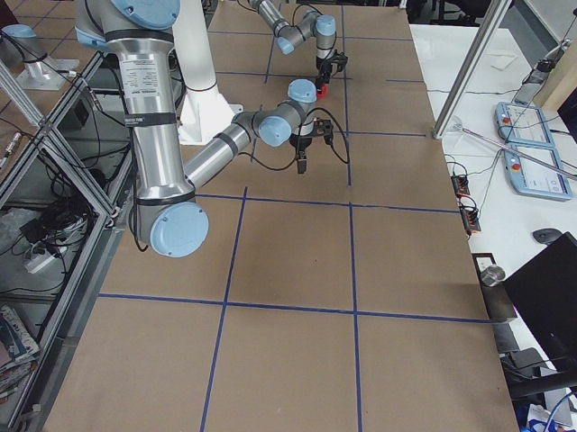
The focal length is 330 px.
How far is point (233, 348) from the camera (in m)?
0.948
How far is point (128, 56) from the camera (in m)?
0.578
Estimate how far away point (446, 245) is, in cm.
114.0
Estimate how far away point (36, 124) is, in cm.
151.8
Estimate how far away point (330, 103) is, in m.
1.584
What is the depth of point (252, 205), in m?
1.235
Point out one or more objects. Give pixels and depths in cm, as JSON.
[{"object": "black monitor", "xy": [542, 295], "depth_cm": 86.1}, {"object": "white power strip", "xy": [36, 264], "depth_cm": 186.9}, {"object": "black computer mouse", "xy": [547, 236], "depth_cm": 125.7}, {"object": "metal cup", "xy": [490, 275], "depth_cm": 108.5}, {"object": "aluminium frame post", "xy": [496, 13], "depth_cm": 101.7}]
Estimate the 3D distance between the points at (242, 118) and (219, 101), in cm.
49.2
